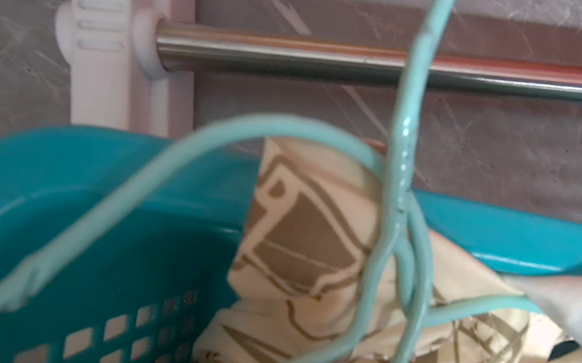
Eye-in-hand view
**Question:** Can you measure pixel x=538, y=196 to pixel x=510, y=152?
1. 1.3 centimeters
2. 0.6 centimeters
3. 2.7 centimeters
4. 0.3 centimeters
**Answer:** 3

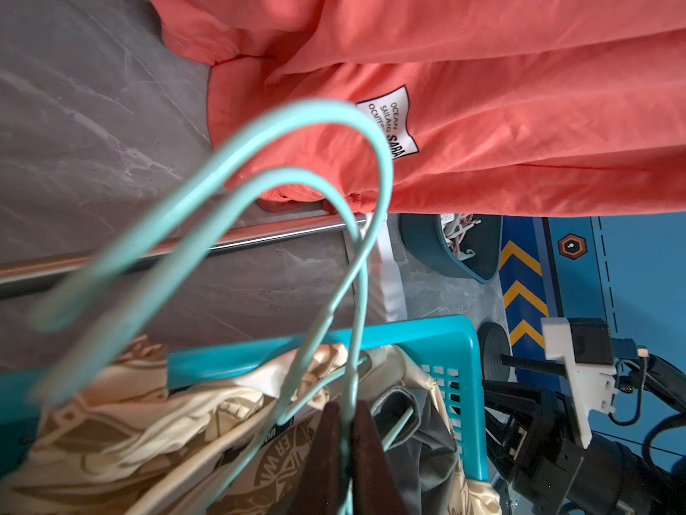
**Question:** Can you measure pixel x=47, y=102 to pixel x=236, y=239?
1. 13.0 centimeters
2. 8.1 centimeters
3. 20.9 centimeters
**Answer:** 1

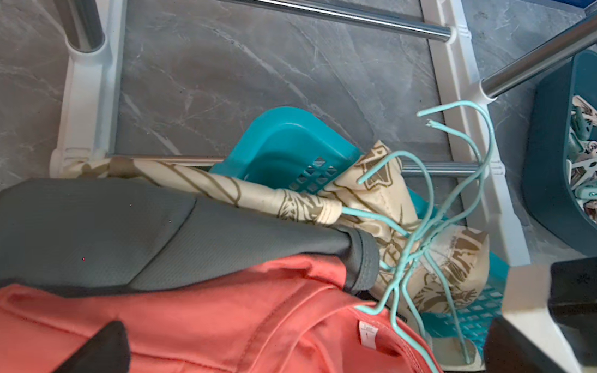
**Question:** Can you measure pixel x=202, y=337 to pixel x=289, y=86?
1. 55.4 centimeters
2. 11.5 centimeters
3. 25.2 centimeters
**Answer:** 3

